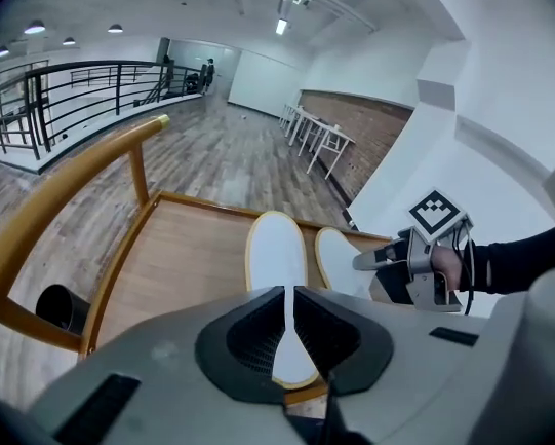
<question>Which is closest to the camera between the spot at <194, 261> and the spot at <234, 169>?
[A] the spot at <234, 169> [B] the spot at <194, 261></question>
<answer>B</answer>
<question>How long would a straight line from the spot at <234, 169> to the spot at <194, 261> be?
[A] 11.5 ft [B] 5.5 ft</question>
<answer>B</answer>
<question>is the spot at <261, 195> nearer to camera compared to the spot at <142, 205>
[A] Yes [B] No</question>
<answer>B</answer>
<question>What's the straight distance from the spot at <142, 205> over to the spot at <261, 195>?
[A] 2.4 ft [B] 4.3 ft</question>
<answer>B</answer>
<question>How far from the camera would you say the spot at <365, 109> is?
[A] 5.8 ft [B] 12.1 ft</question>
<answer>A</answer>
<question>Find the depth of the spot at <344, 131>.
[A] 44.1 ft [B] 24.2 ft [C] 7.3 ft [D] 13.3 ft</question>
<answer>C</answer>
